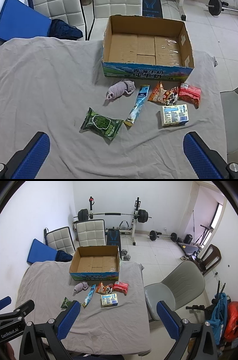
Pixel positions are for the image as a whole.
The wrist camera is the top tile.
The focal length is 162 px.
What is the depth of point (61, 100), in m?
0.58
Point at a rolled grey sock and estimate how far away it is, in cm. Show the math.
Position in the image: (120, 89)
Edge pixels: (107, 93), (134, 85)
Size in the image = sqrt((134 - 107)**2 + (93 - 85)**2) = 28 px
True size ~ 10.1 cm
Distance from the camera = focal length * true size / size in the image = 162 * 10.1 / 28 = 58.4 cm
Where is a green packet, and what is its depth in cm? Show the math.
Position in the image: (102, 122)
Edge pixels: (85, 118), (118, 131)
Size in the image = sqrt((118 - 85)**2 + (131 - 118)**2) = 35 px
True size ~ 11.6 cm
Distance from the camera = focal length * true size / size in the image = 162 * 11.6 / 35 = 53.7 cm
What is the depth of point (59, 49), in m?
0.70
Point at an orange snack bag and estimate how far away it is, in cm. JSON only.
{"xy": [160, 94], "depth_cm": 55.7}
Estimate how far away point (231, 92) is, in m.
0.88
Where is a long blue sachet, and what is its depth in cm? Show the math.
Position in the image: (138, 106)
Edge pixels: (127, 125), (147, 85)
Size in the image = sqrt((147 - 127)**2 + (125 - 85)**2) = 45 px
True size ~ 16.3 cm
Distance from the camera = focal length * true size / size in the image = 162 * 16.3 / 45 = 58.7 cm
